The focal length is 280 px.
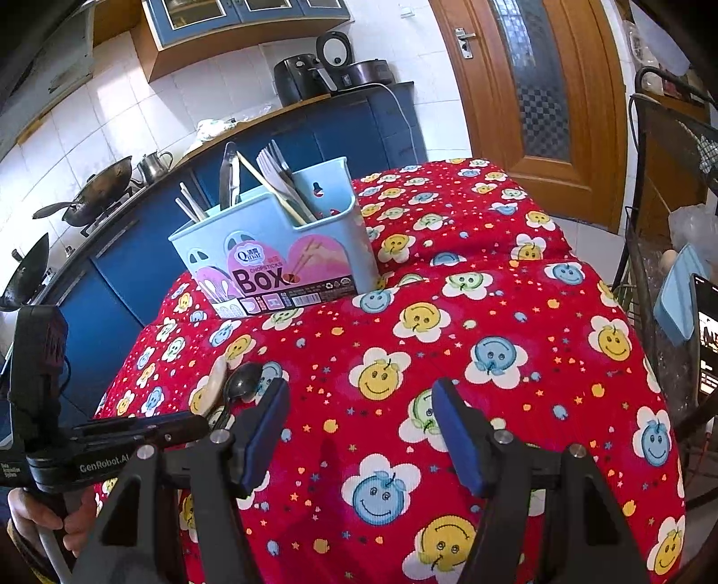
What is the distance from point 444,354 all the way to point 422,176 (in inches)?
13.43

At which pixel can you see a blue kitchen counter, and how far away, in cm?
(135,252), 55.3 cm

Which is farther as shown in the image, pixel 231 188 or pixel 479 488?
pixel 231 188

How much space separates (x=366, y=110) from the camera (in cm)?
98.8

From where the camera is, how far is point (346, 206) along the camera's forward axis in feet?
0.81

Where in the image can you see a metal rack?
(639,266)

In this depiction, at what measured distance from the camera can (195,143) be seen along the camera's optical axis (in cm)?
65.8

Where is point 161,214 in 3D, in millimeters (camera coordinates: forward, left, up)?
(580, 549, 271)

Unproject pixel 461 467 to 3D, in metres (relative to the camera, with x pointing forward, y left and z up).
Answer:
(0.076, -0.033, -0.051)

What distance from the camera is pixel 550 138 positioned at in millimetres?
885

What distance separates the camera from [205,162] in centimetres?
62.3

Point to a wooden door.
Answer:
(530, 90)

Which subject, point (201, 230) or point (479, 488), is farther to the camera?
point (201, 230)

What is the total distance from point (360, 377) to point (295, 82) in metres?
1.31

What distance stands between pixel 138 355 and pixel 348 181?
36.5 centimetres

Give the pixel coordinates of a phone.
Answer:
(707,333)

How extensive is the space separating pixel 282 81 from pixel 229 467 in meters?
1.45

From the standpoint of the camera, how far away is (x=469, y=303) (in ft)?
0.62

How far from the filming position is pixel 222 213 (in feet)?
0.64

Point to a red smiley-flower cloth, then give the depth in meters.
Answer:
(494,315), 0.174 meters

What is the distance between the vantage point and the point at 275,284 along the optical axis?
240 millimetres

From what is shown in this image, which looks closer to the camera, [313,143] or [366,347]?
[366,347]
